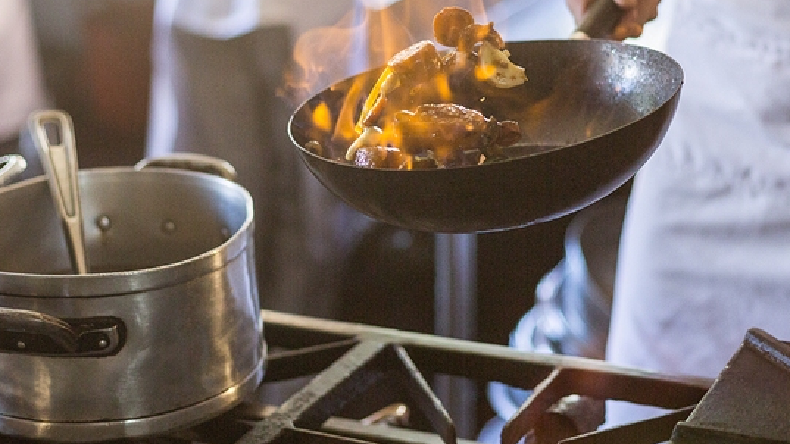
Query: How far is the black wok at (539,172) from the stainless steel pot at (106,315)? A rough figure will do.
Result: Roughly 33 cm.
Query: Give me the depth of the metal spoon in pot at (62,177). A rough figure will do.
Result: 147 cm or so.
